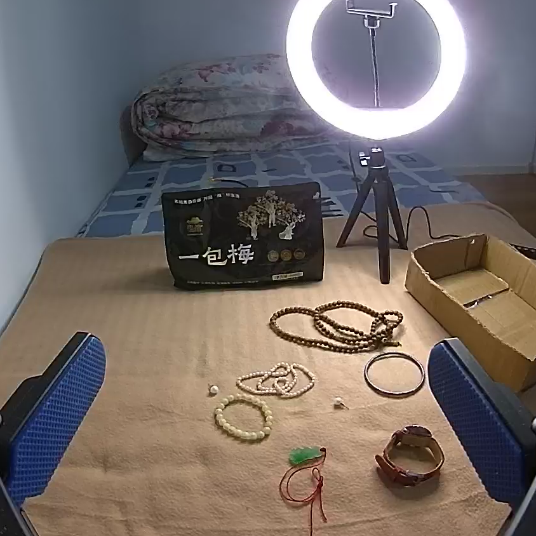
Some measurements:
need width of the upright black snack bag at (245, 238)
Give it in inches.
roughly 6 inches
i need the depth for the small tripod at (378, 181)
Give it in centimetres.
roughly 59 centimetres
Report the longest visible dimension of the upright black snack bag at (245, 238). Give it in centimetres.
roughly 24 centimetres
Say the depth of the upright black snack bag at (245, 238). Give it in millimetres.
roughly 586 millimetres
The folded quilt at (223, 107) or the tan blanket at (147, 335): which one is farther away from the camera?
the folded quilt
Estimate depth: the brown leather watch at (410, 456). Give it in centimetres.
roughly 31 centimetres
